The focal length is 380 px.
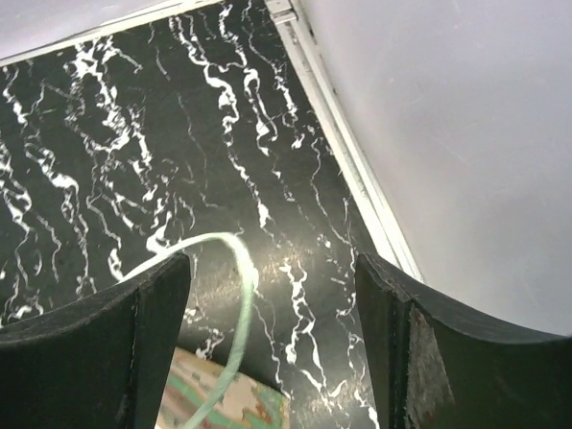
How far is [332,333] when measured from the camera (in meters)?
0.422

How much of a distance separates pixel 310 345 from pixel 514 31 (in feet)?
1.118

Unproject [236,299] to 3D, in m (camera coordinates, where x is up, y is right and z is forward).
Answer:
(-0.096, -0.056, 0.426)

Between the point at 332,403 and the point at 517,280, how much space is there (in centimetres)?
23.0

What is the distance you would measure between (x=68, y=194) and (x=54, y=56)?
186 millimetres

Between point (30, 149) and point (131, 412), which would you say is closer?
point (131, 412)

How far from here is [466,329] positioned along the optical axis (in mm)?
66

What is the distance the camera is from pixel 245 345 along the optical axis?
41.5 cm

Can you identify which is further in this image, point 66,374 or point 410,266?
point 410,266

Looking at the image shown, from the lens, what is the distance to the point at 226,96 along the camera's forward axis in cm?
48.1

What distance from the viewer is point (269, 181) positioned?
459mm

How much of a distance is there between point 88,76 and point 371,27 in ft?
1.148

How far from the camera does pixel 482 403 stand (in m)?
0.060

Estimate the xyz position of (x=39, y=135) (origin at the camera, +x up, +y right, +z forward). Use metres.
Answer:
(0.095, -0.297, 0.458)

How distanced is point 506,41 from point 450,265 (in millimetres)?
227

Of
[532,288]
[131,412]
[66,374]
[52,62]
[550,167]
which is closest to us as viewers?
[66,374]

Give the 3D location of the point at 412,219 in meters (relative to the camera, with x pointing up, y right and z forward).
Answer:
(-0.006, 0.148, 0.438)

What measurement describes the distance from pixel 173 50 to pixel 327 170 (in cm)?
25.5

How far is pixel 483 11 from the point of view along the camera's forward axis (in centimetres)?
25.3

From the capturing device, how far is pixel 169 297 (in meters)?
0.119

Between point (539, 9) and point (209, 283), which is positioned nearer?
point (539, 9)

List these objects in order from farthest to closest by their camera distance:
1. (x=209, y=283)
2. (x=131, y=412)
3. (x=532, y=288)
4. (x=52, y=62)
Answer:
(x=52, y=62) > (x=209, y=283) > (x=532, y=288) > (x=131, y=412)

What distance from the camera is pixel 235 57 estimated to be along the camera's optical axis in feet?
1.621
